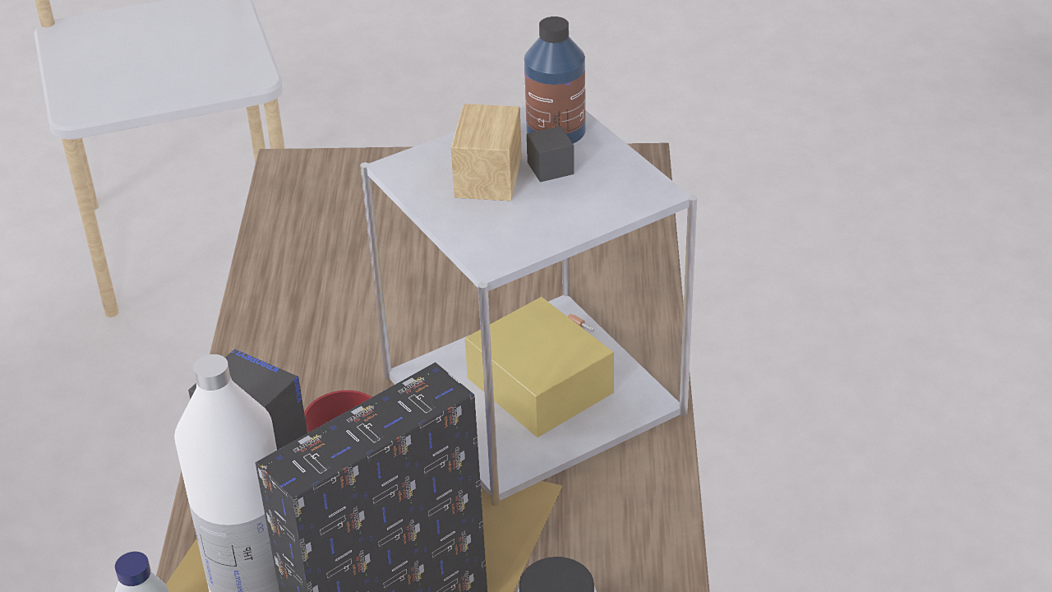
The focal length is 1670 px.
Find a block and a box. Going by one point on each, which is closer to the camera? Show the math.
Block: at (486, 152), depth ≈ 162.4 cm
Box: at (542, 366), depth ≈ 180.2 cm
Comparison: 162.4 < 180.2
Closer to the camera: block
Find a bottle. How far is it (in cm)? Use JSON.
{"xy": [227, 479], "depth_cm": 148.7}
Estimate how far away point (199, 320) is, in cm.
335.3
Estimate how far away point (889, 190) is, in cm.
362.4
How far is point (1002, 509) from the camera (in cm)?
289.8
